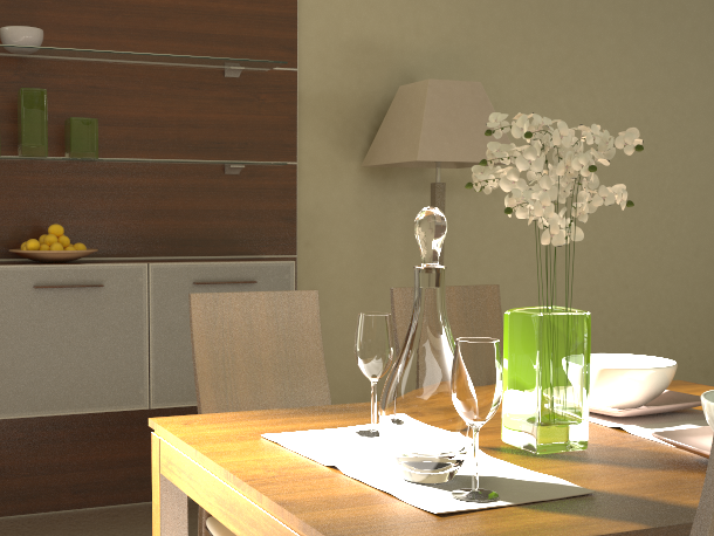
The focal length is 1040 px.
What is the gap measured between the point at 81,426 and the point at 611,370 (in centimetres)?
264

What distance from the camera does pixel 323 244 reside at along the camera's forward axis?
4.68 metres

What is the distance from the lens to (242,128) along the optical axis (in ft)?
14.6

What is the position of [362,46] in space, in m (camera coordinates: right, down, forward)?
(0.02, -0.99, 4.72)

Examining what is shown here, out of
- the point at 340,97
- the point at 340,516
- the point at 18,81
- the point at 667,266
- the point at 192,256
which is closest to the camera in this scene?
the point at 340,516

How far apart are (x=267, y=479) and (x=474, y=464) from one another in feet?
1.09

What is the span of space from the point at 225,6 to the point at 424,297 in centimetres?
307

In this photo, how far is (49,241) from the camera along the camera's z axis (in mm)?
3844

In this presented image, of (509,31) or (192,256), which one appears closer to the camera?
(192,256)

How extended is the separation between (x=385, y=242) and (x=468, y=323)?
1.90 m

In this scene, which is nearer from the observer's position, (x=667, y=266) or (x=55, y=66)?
(x=55, y=66)

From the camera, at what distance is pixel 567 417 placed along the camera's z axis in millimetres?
1865

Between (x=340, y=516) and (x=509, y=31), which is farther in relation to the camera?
(x=509, y=31)

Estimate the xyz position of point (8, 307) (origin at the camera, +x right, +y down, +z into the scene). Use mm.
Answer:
(-1272, 142, 3701)

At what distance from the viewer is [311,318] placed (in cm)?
273

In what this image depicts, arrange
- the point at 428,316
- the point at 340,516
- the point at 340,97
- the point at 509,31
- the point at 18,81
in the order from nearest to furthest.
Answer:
the point at 340,516 < the point at 428,316 < the point at 18,81 < the point at 340,97 < the point at 509,31

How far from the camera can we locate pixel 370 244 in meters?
4.79

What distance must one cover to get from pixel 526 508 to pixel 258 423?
0.74 m

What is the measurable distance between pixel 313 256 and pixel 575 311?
286cm

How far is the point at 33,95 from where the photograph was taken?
151 inches

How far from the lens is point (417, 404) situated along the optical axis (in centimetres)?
157

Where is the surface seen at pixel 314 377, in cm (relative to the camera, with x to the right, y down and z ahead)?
(-11, 28, 268)

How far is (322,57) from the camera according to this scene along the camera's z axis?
4639 millimetres
